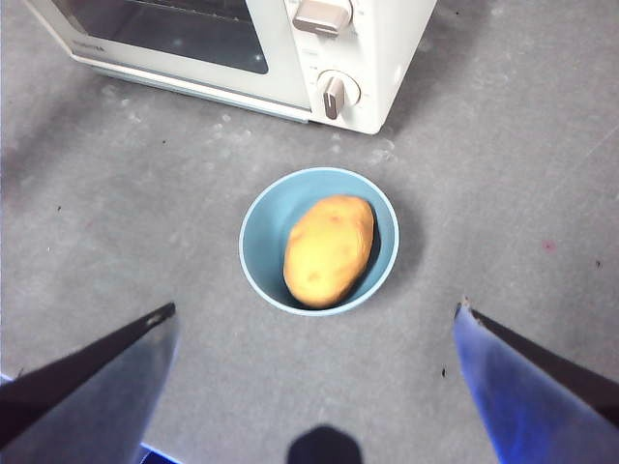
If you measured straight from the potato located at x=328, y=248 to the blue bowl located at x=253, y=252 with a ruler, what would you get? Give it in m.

About 0.063 m.

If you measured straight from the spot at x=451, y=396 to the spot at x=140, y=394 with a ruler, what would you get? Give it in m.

About 0.269 m.

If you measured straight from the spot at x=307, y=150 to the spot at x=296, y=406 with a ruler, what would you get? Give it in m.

About 0.235 m.

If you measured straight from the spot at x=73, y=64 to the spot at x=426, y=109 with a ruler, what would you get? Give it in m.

About 0.425 m.

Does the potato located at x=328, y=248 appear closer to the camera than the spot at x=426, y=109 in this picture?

Yes.

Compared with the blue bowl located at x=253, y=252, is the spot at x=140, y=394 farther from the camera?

No.

